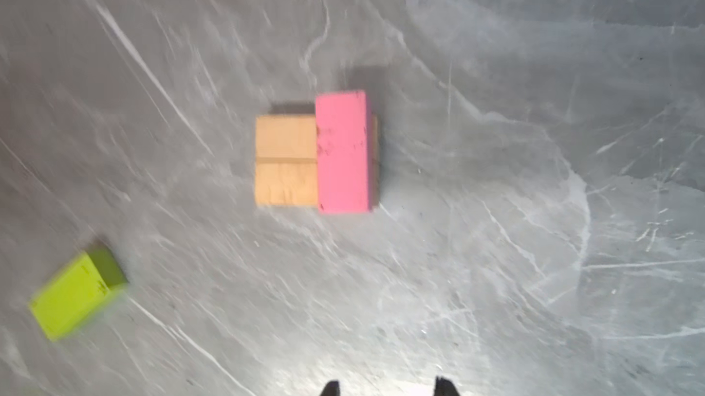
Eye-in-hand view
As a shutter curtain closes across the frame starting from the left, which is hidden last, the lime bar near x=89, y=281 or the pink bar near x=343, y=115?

The pink bar.

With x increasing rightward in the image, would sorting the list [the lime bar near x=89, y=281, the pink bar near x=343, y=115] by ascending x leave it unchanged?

Yes.

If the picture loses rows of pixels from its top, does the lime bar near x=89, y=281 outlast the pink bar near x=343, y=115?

Yes.

